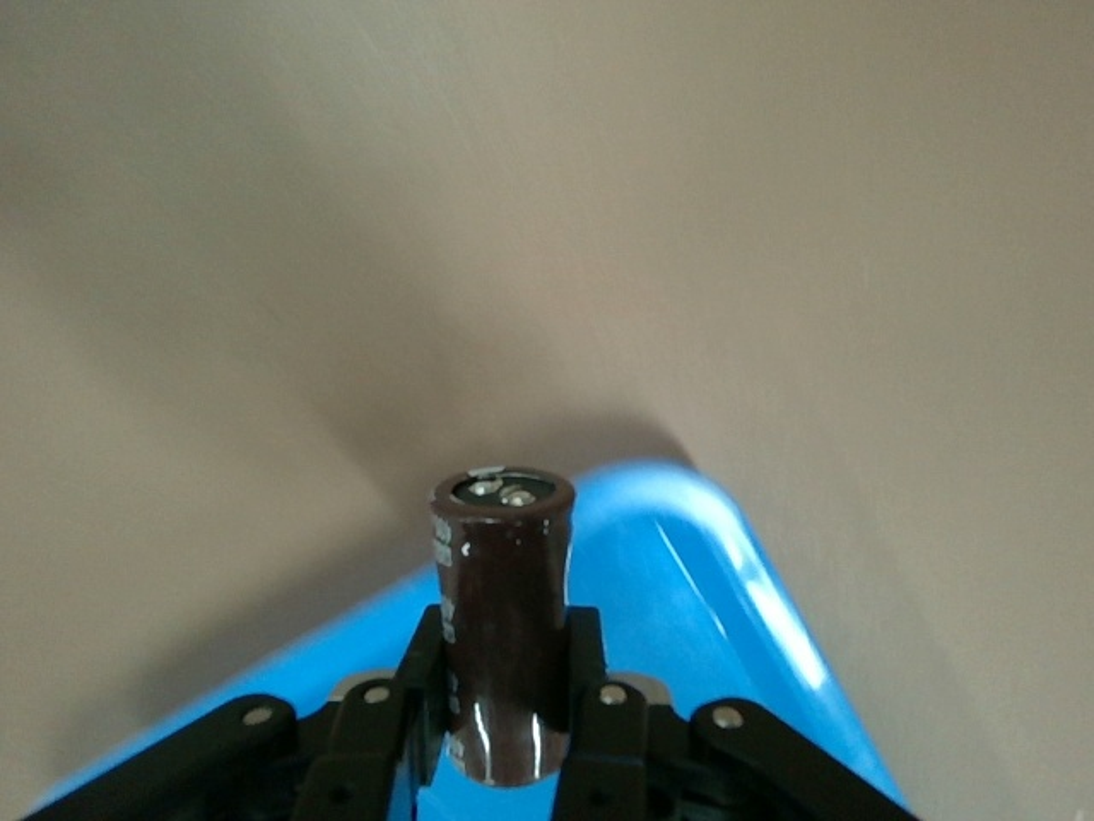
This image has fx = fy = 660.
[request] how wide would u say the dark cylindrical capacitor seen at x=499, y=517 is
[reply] 0.025 m
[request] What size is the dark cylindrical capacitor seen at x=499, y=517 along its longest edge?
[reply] 0.068 m
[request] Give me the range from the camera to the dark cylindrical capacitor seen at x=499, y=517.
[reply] 0.128 m
